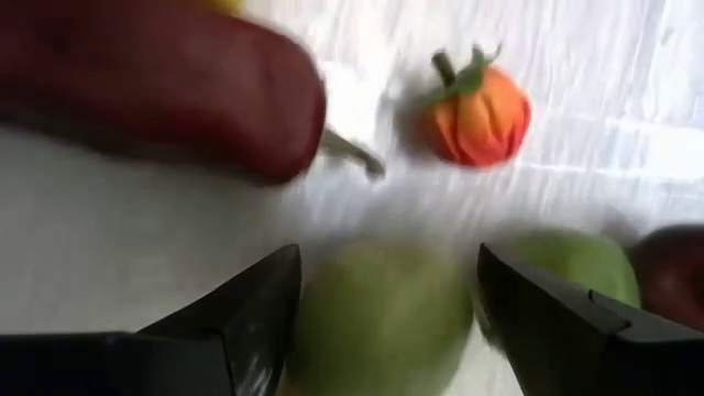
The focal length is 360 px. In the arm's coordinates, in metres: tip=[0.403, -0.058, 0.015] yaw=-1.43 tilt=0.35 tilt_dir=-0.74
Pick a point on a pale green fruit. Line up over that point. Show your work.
Pale green fruit: pixel (380, 314)
Spot straight below the gripper: (387, 260)
Gap right in the picture ≈ -0.010 m
Gap up in the picture ≈ -0.007 m
Picture right, in the arm's axes = (cos(yaw), sin(yaw)) = (cos(-1.43), sin(-1.43)) = (0.140, -0.990)
Picture up, in the arm's axes = (-sin(yaw), cos(yaw)) = (0.990, 0.140)
Move = gap right × picture right + gap up × picture up = -0.010 × (0.140, -0.990) + (-0.007) × (0.990, 0.140) = (-0.008, 0.009) m
New position = tip + move = (0.403, -0.058) + (-0.008, 0.009) = (0.395, -0.049) m
Distance to move = √((-0.008)² + 0.009²) = 0.012 m
Already lined up (within 0.02 m)? 0.012 < 0.02, so yes
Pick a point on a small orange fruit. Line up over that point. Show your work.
Small orange fruit: pixel (481, 113)
Spot straight below the gripper: (387, 260)
Gap right in the picture ≈ 0.023 m
Gap up in the picture ≈ 0.044 m
Picture right, in the arm's axes = (cos(yaw), sin(yaw)) = (cos(-1.43), sin(-1.43)) = (0.140, -0.990)
Picture up, in the arm's axes = (-sin(yaw), cos(yaw)) = (0.990, 0.140)
Move = gap right × picture right + gap up × picture up = 0.023 × (0.140, -0.990) + 0.044 × (0.990, 0.140) = (0.047, -0.017) m
New position = tip + move = (0.403, -0.058) + (0.047, -0.017) = (0.450, -0.075) m
Distance to move = √(0.047² + (-0.017)²) = 0.050 m
Already lined up (within 0.02 m)? 0.050 ≥ 0.02, so no
